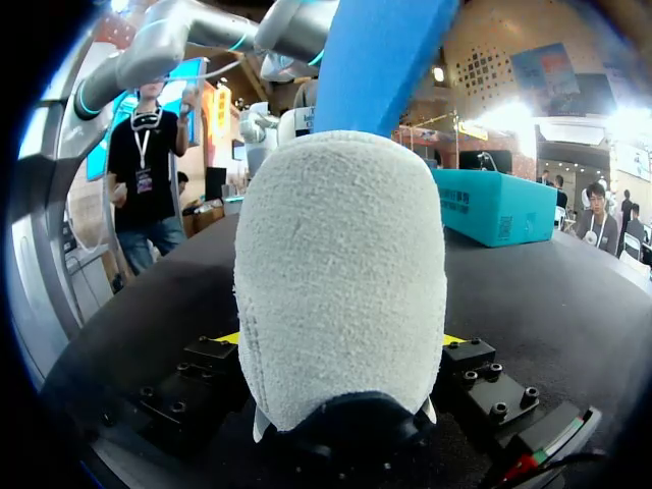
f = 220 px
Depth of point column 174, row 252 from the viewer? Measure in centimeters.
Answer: 35.6 centimeters.
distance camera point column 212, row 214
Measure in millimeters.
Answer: 1618 millimeters.
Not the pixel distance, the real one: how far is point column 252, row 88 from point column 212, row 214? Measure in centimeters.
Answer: 487.7 centimeters.
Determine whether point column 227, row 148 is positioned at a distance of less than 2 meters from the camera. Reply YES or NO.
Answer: NO.
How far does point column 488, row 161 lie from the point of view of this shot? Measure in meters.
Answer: 4.659 meters.
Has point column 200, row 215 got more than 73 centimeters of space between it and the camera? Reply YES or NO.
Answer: YES.
